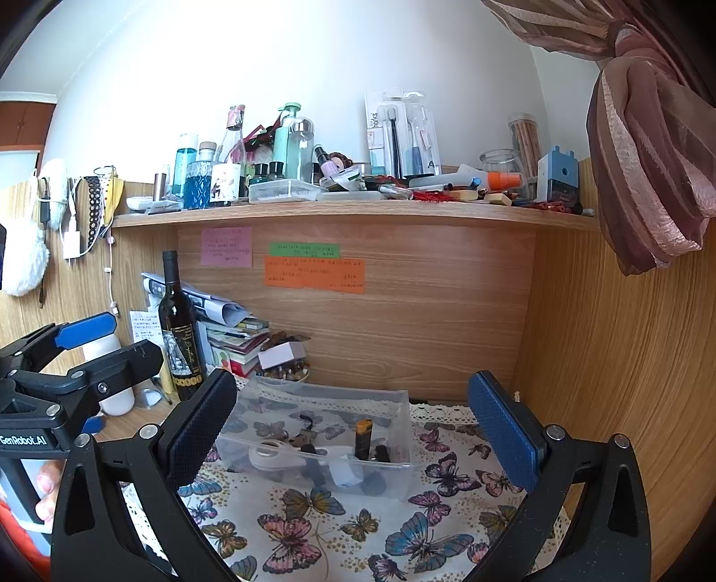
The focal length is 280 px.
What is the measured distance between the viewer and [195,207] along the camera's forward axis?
351 mm

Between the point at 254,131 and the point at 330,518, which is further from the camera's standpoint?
the point at 254,131

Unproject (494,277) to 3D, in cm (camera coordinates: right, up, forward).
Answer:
(25.7, 3.4, 44.7)

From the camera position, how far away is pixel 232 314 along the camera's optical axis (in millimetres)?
534

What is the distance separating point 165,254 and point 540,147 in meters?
0.652

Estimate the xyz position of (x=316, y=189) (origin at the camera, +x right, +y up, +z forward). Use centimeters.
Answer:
(-3.8, 11.9, 28.8)

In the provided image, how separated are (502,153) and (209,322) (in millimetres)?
585

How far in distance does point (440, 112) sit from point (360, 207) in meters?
0.343

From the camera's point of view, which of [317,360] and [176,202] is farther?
[317,360]

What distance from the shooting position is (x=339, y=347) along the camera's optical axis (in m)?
0.545

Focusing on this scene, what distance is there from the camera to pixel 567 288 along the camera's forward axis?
0.969 ft

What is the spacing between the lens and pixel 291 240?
519 mm

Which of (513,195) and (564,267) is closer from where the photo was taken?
(513,195)

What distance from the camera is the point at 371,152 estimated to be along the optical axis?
418 millimetres

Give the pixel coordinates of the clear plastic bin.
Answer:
(394,403)

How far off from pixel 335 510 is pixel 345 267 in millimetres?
397

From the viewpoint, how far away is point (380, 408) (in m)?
0.461

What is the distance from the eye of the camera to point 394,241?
1.568 feet
